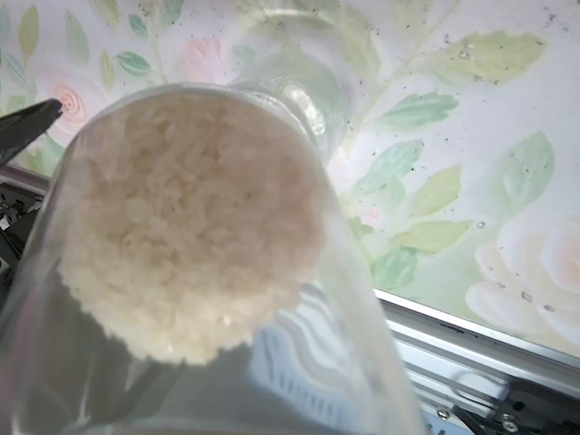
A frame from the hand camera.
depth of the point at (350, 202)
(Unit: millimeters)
352mm.
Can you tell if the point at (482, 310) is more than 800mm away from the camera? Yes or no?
No.
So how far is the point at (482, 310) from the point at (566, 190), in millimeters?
106mm.
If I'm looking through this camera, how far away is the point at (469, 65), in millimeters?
280mm.
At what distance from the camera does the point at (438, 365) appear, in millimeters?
401mm.
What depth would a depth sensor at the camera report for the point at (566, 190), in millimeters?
304mm.
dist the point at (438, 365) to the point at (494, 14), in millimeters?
264mm.
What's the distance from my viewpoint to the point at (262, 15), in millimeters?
295mm.
